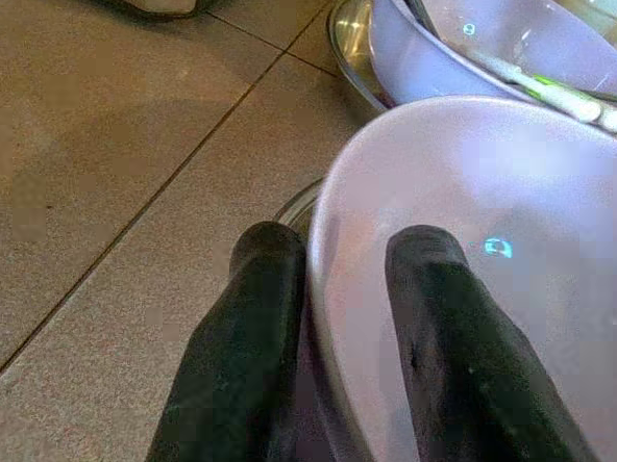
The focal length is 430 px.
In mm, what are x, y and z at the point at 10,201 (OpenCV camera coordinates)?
(-103, -10, 147)

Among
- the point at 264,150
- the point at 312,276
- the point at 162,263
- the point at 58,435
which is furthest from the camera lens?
the point at 264,150

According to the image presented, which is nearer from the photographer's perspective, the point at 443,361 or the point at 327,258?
the point at 443,361

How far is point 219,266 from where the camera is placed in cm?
15.6

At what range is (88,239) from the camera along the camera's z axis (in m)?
0.147

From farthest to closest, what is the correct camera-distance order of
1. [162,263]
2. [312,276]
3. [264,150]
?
[264,150] → [162,263] → [312,276]

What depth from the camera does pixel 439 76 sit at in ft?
0.544

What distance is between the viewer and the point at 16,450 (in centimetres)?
11.0

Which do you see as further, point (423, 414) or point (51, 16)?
point (51, 16)

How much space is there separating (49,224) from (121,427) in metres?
0.074

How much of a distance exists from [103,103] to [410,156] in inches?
5.43

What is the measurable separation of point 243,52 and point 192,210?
0.116 metres

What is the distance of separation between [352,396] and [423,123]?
87 mm

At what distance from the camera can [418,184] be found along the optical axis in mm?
138

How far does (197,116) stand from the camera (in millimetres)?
198

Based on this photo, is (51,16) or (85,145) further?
(51,16)

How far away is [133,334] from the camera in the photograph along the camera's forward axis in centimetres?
13.4

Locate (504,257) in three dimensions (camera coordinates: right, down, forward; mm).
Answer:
(74, 10, 157)

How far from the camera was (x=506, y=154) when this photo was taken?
0.476 feet

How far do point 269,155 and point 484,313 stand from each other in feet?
0.478

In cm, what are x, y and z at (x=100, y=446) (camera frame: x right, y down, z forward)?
(-5.6, 5.8, 11.5)

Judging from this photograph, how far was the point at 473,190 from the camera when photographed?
5.88 inches

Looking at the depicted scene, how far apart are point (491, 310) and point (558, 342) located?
4.11 inches
